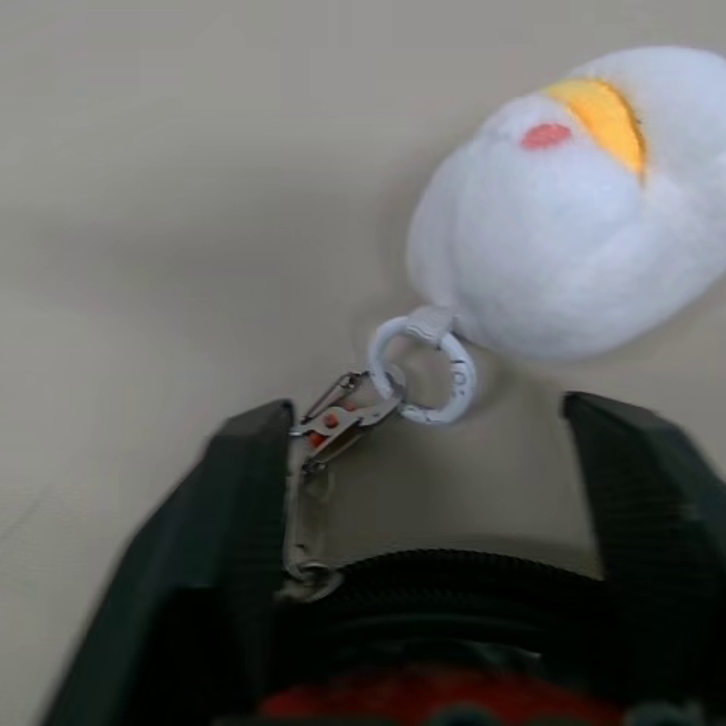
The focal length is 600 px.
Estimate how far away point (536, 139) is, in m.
0.092
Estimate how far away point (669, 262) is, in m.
0.092
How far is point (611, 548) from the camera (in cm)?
8.1
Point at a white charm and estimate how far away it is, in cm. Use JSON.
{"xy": [596, 204], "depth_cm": 8.7}
